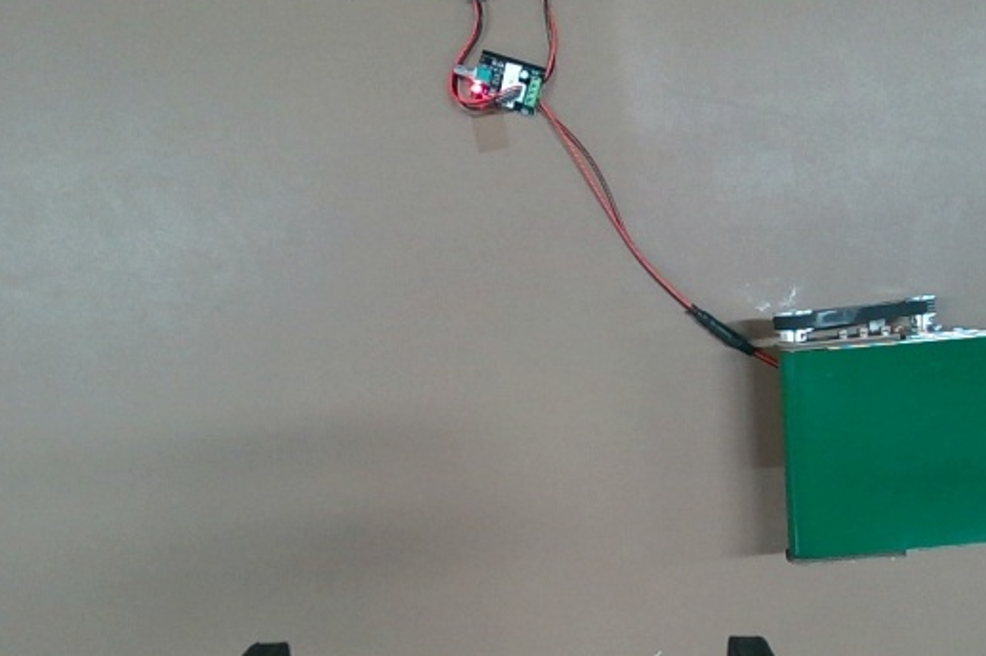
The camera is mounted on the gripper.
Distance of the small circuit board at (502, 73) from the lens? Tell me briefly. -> In camera coordinates, the small circuit board at (502, 73) has a depth of 537 mm.
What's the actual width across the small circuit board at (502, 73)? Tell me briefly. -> The true width of the small circuit board at (502, 73) is 49 mm.
